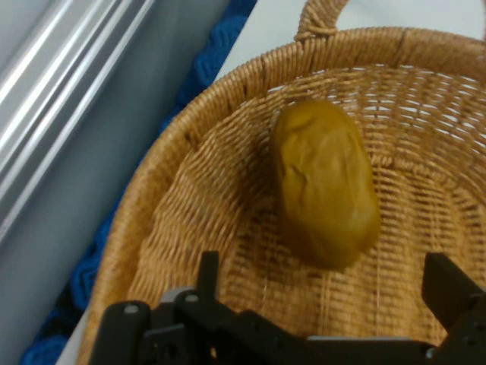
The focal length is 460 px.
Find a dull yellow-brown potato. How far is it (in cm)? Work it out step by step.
Location: (328, 201)
Endpoints: (315, 101), (335, 268)
Span in the image = √((335 - 315)² + (268 - 101)²) = 168 px
True span ≈ 8.9 cm
Distance = focal length · true span / span in the image = 460 · 8.9 / 168 = 24.4 cm
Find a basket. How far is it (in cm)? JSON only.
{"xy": [411, 85], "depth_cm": 26.3}
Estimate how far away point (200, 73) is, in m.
0.637
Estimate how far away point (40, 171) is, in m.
0.436
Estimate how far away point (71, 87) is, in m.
0.437
